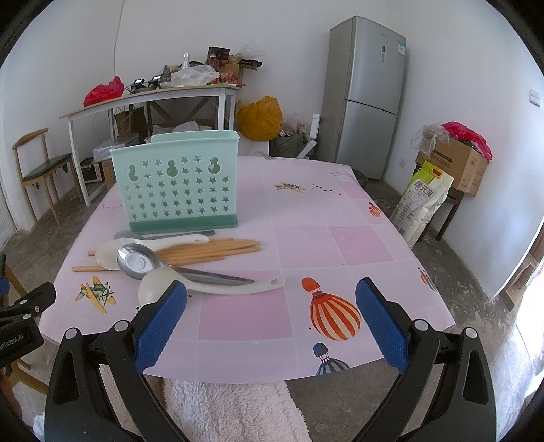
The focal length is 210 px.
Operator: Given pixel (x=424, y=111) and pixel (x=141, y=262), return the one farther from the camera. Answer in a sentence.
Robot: Pixel (x=424, y=111) is further away.
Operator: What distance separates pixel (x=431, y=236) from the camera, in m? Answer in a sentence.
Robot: Its depth is about 1.25 metres.
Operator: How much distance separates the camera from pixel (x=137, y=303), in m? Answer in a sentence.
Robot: I'd say 0.20 metres.
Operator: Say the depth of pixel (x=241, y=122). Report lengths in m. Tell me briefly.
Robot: Roughly 1.70 metres.
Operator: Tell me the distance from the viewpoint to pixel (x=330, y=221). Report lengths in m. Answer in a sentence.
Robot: The depth is 0.38 metres.
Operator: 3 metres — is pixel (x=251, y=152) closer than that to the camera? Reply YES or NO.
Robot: YES
